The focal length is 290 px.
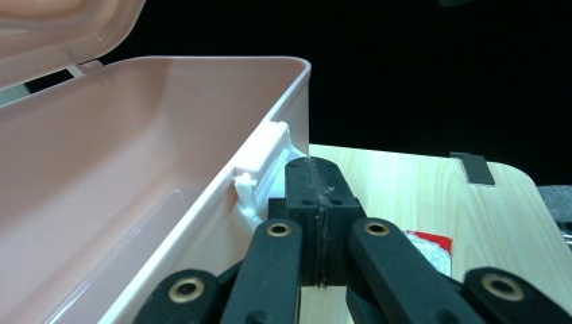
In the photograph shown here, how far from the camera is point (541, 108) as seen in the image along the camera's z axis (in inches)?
25.29

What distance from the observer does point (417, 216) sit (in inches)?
9.55

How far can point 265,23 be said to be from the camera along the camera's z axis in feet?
2.356

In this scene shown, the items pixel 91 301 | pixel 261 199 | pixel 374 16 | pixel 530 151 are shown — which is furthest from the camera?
pixel 530 151

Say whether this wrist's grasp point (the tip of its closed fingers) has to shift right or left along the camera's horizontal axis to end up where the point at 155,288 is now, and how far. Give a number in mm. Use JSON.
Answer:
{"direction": "left", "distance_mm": 34}

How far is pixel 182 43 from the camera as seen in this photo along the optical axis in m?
0.888

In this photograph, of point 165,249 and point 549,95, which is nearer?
point 165,249

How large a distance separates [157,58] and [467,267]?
27.4cm

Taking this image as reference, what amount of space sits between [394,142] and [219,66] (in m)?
0.645

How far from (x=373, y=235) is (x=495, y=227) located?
0.218 metres

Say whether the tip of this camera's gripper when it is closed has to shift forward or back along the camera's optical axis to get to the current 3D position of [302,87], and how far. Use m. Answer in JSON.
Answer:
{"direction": "forward", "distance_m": 0.045}

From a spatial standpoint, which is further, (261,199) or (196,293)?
(261,199)

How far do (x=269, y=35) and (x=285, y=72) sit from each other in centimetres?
58.9

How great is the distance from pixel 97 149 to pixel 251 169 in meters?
0.190

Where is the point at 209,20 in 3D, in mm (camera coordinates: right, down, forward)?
(-209, -388, 803)

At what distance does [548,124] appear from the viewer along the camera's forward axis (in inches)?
26.02

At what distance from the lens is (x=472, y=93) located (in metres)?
0.651

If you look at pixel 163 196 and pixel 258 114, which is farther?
pixel 163 196

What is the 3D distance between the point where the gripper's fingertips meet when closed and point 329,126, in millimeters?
696

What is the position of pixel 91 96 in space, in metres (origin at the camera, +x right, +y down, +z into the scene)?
(-0.139, -0.047, 0.207)

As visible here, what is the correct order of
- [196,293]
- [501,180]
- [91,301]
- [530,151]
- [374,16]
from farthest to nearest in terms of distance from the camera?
[530,151] > [374,16] > [501,180] > [91,301] > [196,293]

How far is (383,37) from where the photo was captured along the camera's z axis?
0.632 metres

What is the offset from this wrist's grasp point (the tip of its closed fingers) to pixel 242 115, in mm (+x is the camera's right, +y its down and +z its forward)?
(-44, -44, 115)

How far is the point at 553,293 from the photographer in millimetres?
182

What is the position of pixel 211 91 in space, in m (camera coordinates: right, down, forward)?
(-0.058, -0.055, 0.226)

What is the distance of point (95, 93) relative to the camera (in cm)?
21.0
